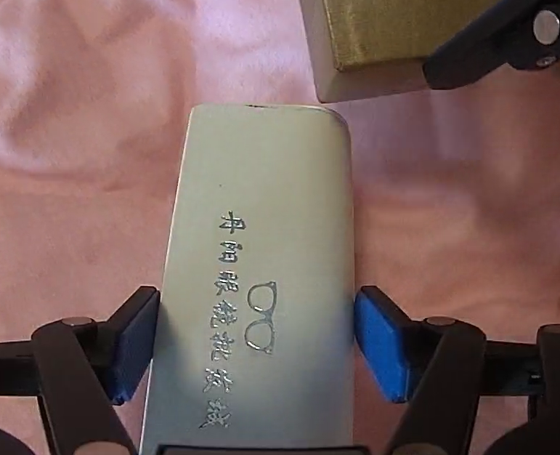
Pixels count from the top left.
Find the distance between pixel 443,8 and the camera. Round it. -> Pixel 443,8 appears at a camera distance of 12 centimeters.
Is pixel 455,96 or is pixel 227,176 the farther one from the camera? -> Of the pair pixel 455,96 and pixel 227,176, the one farther out is pixel 455,96.
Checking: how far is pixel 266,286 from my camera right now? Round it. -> Looking through the camera, pixel 266,286 is about 13 centimeters away.
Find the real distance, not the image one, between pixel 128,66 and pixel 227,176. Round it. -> Measured in 3D, the distance from pixel 128,66 to pixel 227,176 is 12 centimeters.
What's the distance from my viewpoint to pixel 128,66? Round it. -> Pixel 128,66 lies at roughly 23 centimeters from the camera.
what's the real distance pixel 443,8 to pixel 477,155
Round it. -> The actual distance between pixel 443,8 and pixel 477,155 is close to 12 centimeters.
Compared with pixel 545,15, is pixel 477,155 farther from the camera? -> yes
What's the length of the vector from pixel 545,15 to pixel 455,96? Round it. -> Measured point to point, pixel 545,15 and pixel 455,96 are 15 centimeters apart.
